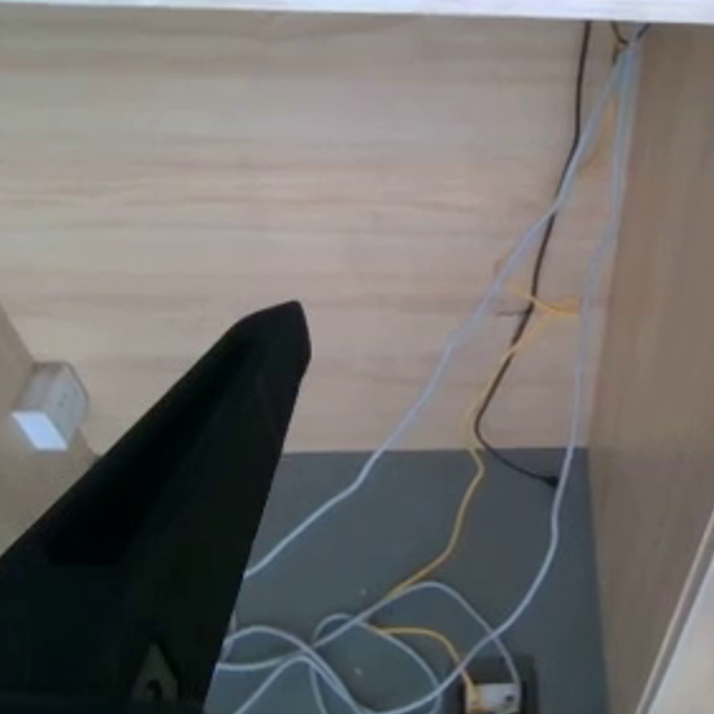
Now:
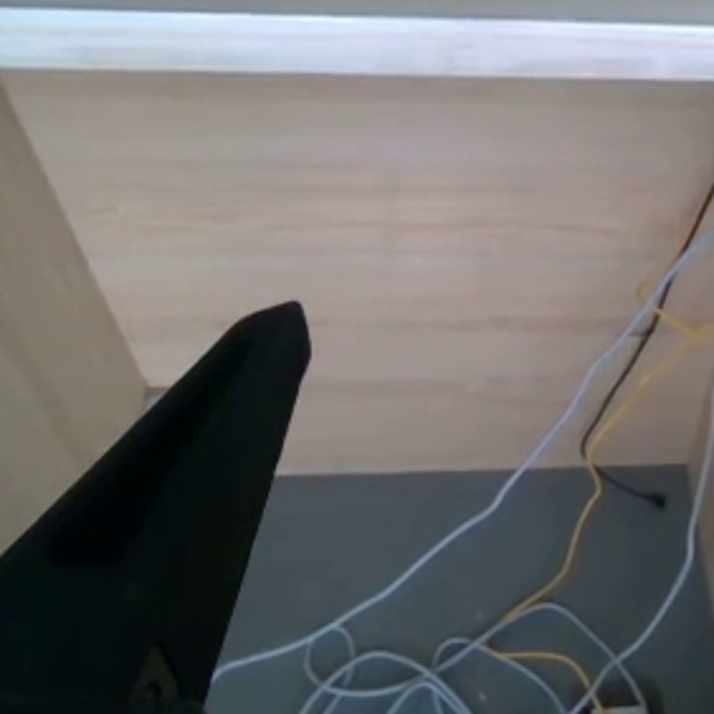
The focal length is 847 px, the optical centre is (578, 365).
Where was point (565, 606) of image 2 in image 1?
[450, 584]
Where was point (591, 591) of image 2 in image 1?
[474, 569]
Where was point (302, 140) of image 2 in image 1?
[152, 113]
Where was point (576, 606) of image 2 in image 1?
[459, 584]
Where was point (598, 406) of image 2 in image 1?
[488, 386]
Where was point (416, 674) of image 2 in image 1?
[294, 649]
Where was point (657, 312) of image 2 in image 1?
[531, 294]
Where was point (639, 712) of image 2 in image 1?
[512, 689]
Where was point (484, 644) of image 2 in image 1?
[365, 620]
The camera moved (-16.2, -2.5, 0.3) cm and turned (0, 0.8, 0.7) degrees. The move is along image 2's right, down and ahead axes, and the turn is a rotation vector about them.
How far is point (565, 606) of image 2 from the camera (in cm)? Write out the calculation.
Same point in image 1: (450, 584)
Lens distortion: small
Corrected for the turn = (450, 584) rotated by (0, -0.8, -0.7) degrees = (441, 586)
Parallax in x = 441 - 565 = -124 px
Pixels from centre = 441 - 578 = -137 px
Depth = (focal length × move right - pixels from centre × move ahead) / parallax = (847 × (-16.2) - (-137) × 0.3) / (-124) = (-13721.4 - (-41.1)) / (-124) = -13680.3 / (-124) = 110.3 cm
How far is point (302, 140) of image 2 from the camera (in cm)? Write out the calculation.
Same point in image 1: (152, 113)
Lens distortion: small
Corrected for the turn = (152, 113) rotated by (0, -0.8, -0.7) degrees = (134, 117)
Parallax in x = 134 - 302 = -168 px
Pixels from centre = 134 - 578 = -444 px
Depth = (focal length × move right - pixels from centre × move ahead) / parallax = (847 × (-16.2) - (-444) × 0.3) / (-168) = (-13721.4 - (-133.2)) / (-168) = -13588.2 / (-168) = 80.9 cm
